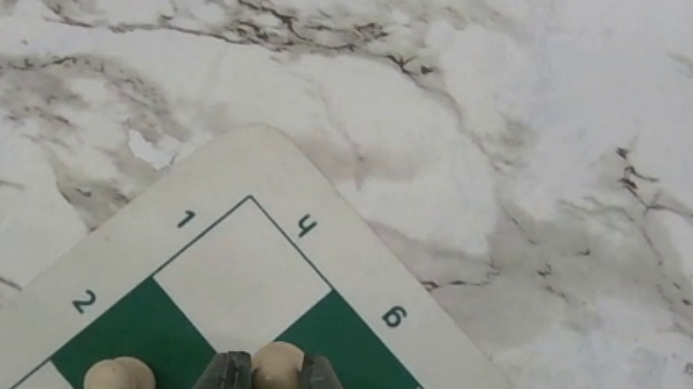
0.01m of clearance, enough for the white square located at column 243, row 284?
no
